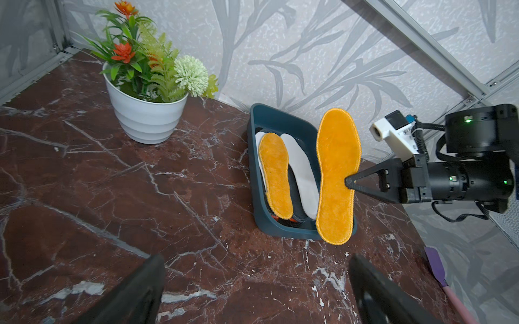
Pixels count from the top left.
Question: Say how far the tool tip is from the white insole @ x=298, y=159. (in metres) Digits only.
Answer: 0.410

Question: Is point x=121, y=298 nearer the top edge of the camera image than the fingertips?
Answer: no

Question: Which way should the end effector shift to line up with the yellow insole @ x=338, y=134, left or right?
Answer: right

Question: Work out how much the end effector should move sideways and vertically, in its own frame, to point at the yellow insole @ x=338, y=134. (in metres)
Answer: right 0.152 / down 0.026

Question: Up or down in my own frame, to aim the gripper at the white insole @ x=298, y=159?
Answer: down

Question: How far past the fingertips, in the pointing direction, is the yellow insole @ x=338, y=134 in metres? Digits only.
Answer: 0.270

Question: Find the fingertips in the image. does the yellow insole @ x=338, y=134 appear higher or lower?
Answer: higher

